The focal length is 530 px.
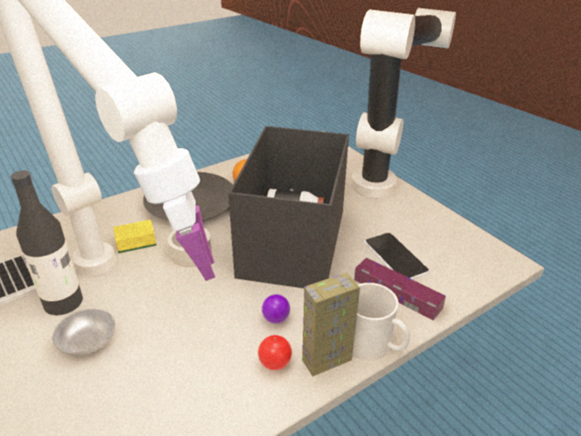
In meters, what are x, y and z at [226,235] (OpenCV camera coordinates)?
(-0.154, 0.042, 1.265)

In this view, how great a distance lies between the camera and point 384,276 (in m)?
1.09

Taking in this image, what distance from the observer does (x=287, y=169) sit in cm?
130.5

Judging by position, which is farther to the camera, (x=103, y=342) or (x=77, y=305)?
(x=77, y=305)

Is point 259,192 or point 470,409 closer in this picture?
point 259,192

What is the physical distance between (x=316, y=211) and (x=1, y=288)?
0.67 m

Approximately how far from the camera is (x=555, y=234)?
8.687 ft

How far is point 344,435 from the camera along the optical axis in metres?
1.75

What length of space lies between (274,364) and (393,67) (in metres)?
0.70

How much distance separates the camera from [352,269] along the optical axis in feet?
3.83

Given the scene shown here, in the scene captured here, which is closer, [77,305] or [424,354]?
[77,305]

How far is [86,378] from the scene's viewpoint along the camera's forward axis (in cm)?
93.0

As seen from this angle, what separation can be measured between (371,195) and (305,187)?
0.19 m

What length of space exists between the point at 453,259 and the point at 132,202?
81.3 centimetres

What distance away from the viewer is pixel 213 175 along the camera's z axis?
4.742ft

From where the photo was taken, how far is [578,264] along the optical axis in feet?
8.08

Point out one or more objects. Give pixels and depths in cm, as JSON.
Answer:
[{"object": "bowl", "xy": [84, 331], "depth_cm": 101.2}, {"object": "mug", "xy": [377, 330], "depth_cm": 91.8}, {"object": "box", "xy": [329, 323], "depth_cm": 87.2}]

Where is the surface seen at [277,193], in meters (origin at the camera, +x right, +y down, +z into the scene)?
(-0.030, -0.056, 1.189)
